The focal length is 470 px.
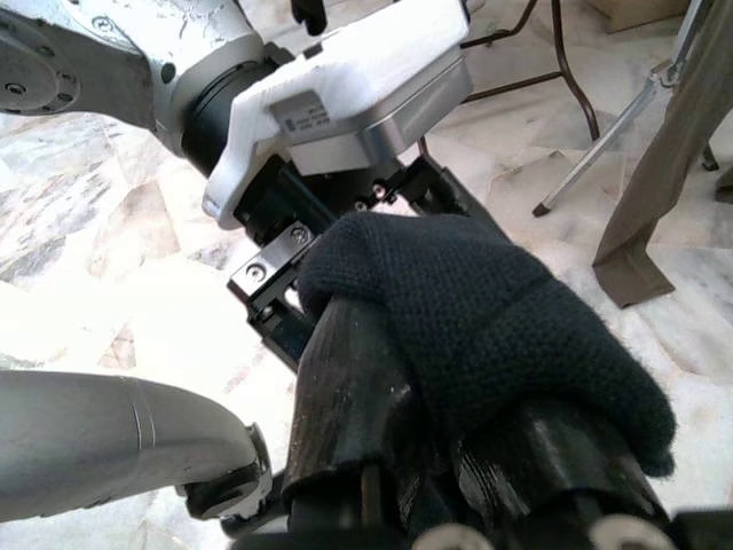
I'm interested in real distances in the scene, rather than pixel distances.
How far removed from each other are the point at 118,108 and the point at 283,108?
13.2 centimetres

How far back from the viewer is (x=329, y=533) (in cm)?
6.1

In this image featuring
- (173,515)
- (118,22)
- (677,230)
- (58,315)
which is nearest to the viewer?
(118,22)

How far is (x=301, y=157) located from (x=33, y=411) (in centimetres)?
27.1

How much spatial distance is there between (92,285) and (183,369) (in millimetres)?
400

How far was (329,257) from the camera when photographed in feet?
0.236

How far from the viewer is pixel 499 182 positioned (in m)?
1.169

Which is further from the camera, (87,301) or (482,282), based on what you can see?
(87,301)

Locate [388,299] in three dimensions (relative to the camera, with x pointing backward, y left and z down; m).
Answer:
(-0.062, -0.003, 0.004)

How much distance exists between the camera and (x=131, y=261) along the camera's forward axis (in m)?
1.234

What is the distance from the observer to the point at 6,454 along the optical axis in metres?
0.258

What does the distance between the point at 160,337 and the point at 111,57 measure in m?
1.017

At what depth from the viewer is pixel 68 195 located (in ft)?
4.733

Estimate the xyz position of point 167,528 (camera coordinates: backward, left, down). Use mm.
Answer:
(-860, 374, 485)

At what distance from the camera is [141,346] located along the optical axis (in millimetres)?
1075

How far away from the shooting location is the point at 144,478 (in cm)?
35.0

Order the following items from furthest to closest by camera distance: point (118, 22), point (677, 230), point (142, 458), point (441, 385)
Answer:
point (677, 230) → point (142, 458) → point (118, 22) → point (441, 385)

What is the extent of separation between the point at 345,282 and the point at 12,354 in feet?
4.452

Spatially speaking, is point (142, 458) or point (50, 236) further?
point (50, 236)

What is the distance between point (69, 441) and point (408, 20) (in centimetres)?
31.8

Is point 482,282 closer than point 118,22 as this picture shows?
Yes

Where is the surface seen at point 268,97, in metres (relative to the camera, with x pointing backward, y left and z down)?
(-0.105, 0.023, -0.039)

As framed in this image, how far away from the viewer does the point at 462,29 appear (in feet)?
0.338
